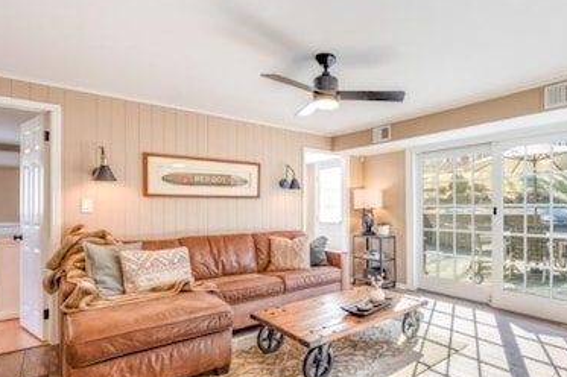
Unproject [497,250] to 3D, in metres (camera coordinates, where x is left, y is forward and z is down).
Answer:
(-2.44, 3.67, 0.70)

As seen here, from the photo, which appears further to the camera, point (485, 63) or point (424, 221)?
point (424, 221)

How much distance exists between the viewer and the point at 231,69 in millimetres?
3032

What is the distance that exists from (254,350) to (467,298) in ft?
8.79

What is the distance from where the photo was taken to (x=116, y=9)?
7.55 ft

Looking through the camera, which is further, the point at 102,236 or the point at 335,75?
the point at 102,236

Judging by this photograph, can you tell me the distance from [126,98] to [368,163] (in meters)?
3.24

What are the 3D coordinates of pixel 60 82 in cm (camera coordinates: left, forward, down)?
(186, 369, -90)

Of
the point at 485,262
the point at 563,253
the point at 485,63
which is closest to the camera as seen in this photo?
the point at 485,63

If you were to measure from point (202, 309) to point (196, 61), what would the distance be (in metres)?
1.81

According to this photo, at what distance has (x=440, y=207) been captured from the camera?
4.46m

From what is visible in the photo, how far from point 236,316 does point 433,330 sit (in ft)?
6.04

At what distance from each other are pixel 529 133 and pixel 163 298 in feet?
12.3

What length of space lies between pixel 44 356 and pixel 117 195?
4.86ft

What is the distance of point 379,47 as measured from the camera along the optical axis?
8.03 ft

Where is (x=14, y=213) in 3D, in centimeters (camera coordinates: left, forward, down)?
(433, 711, 46)

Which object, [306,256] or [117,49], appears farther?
[306,256]

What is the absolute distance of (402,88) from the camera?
3219 mm

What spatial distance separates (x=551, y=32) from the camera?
203 cm

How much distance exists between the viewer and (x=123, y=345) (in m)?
2.32

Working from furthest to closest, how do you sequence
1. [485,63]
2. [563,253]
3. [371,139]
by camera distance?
1. [371,139]
2. [563,253]
3. [485,63]

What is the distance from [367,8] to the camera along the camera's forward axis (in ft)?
6.55

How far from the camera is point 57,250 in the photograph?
3.60 metres
